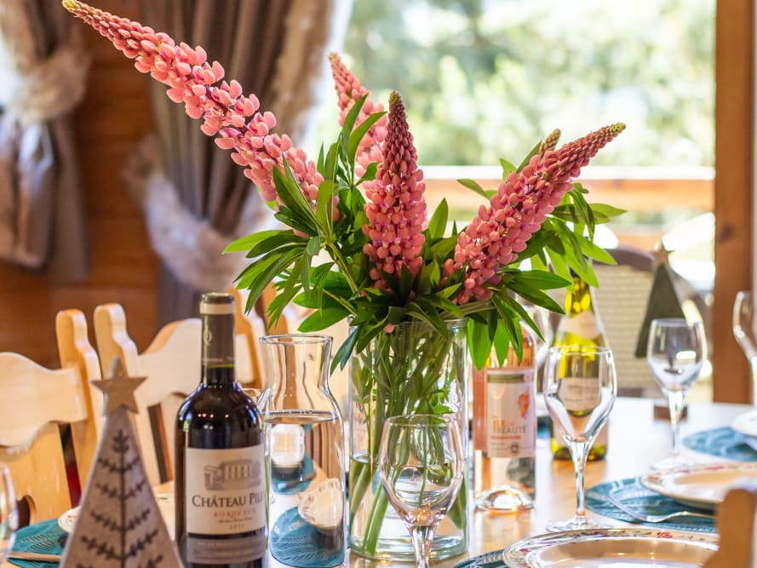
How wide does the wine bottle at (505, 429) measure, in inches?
About 3.0 inches across.
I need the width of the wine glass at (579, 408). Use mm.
Probably around 73 millimeters.
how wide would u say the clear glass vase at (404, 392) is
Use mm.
That'd be about 124 millimeters.
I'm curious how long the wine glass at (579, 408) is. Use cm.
It measures roughly 20.7 centimeters.
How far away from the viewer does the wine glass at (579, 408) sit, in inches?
About 75.3 inches from the camera.
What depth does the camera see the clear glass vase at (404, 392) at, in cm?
It's roughly 179.3 centimeters from the lens.
